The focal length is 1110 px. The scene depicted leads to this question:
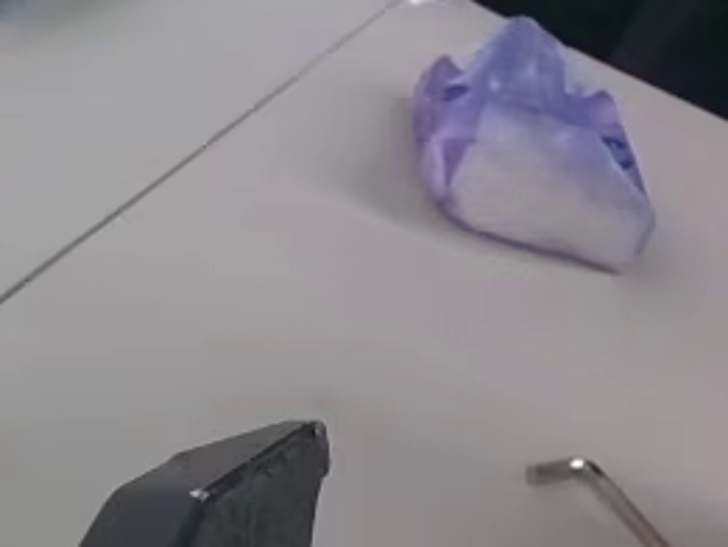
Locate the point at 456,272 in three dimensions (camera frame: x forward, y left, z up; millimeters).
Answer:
(421, -36, 0)

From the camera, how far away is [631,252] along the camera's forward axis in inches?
17.59

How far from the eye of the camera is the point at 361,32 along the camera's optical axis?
1.982 feet

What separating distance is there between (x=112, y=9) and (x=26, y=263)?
207mm

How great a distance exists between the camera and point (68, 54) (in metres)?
0.472

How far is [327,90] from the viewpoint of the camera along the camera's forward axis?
52.1cm

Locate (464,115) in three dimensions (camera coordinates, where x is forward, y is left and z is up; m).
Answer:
(0.441, -0.041, 0.062)

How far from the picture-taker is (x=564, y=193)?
436 mm

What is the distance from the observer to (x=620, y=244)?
445 mm

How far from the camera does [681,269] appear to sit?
483 millimetres

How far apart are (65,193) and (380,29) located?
27.8 cm

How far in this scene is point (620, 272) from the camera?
45.9 centimetres

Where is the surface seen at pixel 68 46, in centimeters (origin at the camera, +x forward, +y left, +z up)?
(48.0, 11.6, 9.0)

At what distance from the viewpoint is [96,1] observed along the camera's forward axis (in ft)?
1.719

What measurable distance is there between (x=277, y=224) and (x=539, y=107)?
120mm
